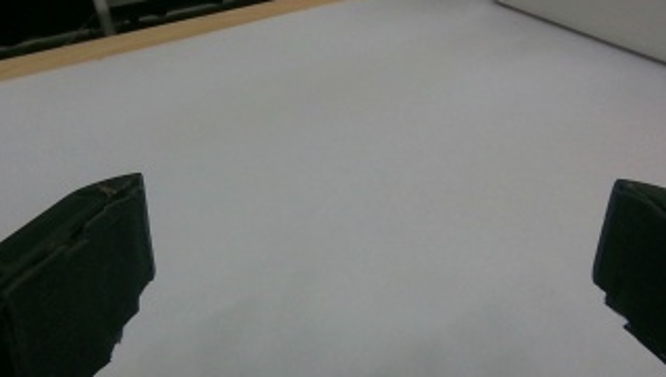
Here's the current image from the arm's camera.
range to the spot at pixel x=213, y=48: 38.2 cm
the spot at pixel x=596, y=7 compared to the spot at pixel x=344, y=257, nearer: the spot at pixel x=344, y=257
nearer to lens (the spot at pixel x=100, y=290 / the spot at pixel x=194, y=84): the spot at pixel x=100, y=290
